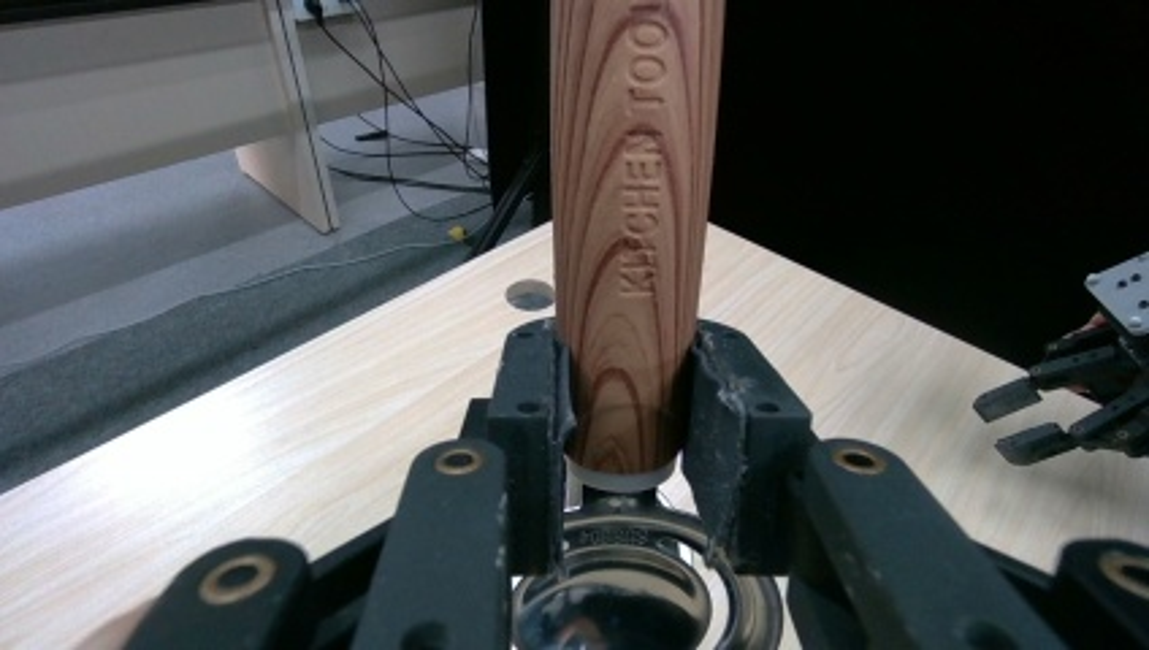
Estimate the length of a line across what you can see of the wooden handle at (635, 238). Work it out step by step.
Actual span ≈ 2.3 cm
Opposite edges: (554, 238), (703, 238)
Span in pixels = 703 - 554 = 149 px
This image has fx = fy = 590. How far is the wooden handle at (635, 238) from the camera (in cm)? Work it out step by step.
Depth = focal length · actual span / span in pixels = 590 · 2.3 / 149 = 9.1 cm
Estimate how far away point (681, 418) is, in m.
0.102
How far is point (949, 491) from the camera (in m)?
0.437
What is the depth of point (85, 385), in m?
1.227
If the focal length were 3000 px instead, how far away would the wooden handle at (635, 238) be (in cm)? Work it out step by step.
Depth = focal length · actual span / span in pixels = 3000 · 2.3 / 149 = 46.3 cm
